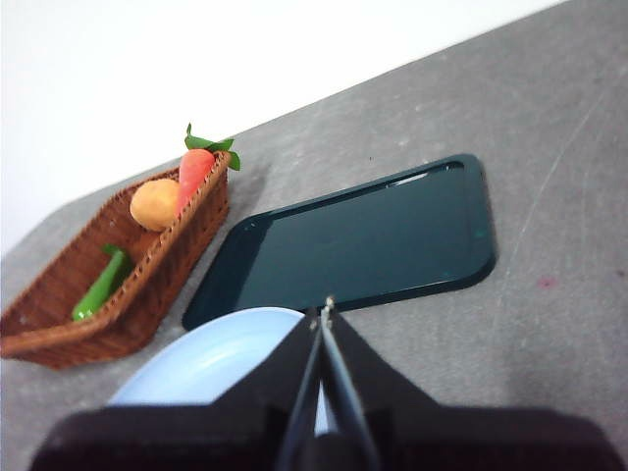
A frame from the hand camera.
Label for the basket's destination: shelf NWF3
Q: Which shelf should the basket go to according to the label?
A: The basket should go to shelf NWF3.
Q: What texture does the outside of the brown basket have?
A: A woven texture
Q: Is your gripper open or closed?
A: My gripper looks closed, with its fingertips together.
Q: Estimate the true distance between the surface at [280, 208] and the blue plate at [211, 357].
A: 19.2 cm
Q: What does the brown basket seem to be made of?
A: It seems to be made of a woven, wicker-like material.
